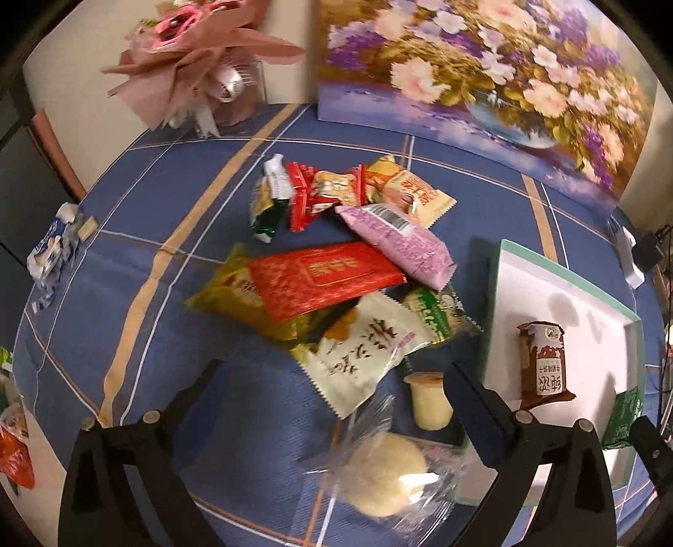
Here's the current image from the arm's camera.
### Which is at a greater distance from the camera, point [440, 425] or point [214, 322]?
point [214, 322]

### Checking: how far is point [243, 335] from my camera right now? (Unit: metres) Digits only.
0.207

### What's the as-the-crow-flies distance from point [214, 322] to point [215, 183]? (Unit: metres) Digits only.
0.203

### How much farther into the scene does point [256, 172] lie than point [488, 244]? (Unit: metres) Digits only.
0.060

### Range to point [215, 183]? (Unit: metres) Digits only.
0.302

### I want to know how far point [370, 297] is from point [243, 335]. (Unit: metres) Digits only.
0.111

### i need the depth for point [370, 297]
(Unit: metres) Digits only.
0.192

